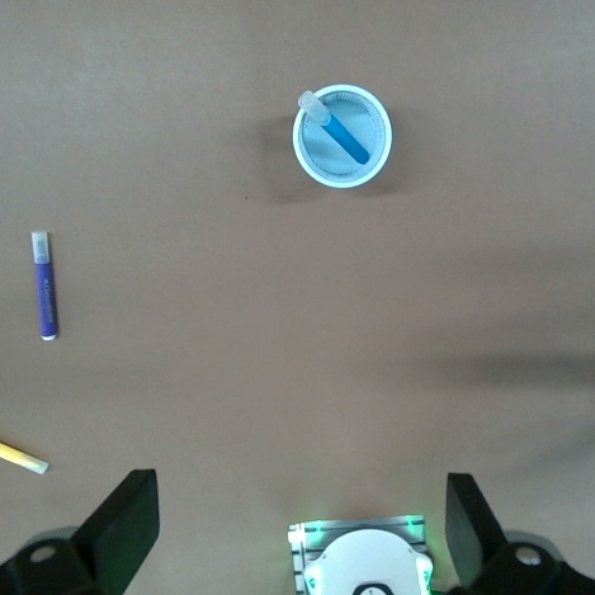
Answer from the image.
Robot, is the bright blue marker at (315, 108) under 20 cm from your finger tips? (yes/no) No
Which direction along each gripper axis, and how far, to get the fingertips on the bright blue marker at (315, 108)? 0.8 cm left; 20.2 cm up; 29.6 cm forward
